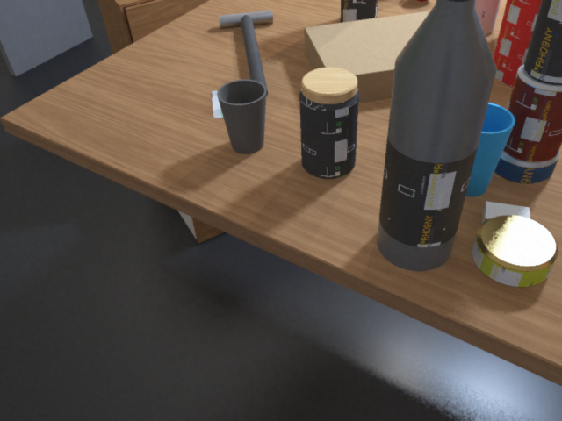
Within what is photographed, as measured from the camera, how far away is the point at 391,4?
115.2 cm

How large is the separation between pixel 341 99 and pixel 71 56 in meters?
2.703

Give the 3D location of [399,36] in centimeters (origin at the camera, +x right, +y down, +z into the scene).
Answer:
(20.6, -30.2, 92.2)

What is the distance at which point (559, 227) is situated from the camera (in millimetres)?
643

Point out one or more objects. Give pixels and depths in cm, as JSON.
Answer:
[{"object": "can", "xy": [515, 251], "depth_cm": 57.2}, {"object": "hammer", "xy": [249, 38], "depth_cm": 100.9}]

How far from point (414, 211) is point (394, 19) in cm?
55.6

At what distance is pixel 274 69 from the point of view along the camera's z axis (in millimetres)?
967

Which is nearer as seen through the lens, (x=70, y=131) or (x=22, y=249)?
(x=70, y=131)

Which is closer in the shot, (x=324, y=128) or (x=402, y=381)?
(x=324, y=128)

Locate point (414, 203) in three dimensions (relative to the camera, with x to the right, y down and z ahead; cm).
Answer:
(13.5, -0.8, 53.8)

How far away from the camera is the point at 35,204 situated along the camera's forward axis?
203.3cm

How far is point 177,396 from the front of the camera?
1.423m

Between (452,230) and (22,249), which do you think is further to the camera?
(22,249)

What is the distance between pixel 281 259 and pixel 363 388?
519 millimetres

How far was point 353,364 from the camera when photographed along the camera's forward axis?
1.467 meters

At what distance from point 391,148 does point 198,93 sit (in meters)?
0.486

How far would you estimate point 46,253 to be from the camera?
6.032ft

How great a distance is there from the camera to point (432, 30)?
443 millimetres
